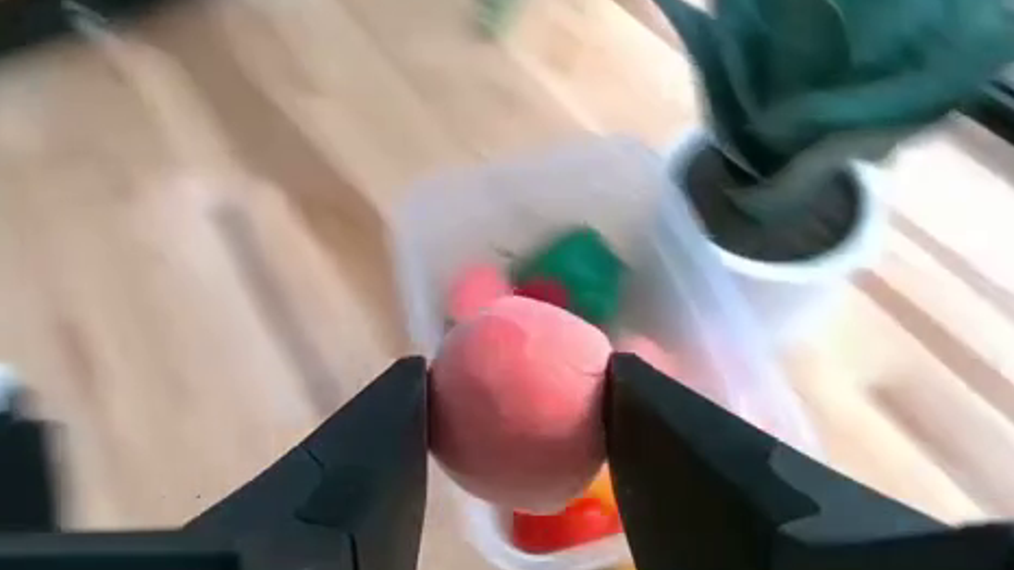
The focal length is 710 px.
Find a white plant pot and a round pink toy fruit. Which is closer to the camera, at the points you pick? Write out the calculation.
White plant pot: at (795, 292), depth ≈ 29.2 cm
Round pink toy fruit: at (523, 357), depth ≈ 9.9 cm
Depths: 9.9 < 29.2
Closer: round pink toy fruit
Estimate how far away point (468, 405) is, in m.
0.099
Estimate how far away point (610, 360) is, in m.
0.104
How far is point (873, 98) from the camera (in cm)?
21.0
